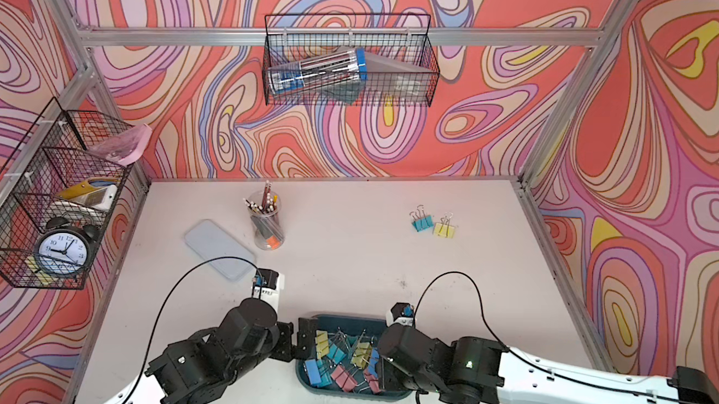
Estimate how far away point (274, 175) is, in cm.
125.7
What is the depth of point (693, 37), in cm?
71.2
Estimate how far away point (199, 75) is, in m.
1.00
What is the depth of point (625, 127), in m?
0.87
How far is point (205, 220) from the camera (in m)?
1.11
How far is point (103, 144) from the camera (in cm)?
88.0
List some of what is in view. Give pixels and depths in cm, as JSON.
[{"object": "yellow white box", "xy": [100, 193], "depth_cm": 75.6}, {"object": "pink plastic item", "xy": [125, 147], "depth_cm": 78.6}, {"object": "clear cup with pens", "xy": [263, 210], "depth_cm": 94.8}, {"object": "clear tube with pens", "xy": [342, 68], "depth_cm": 79.7}, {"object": "black alarm clock", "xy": [64, 251], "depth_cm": 68.7}]
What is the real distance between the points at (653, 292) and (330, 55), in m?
0.80
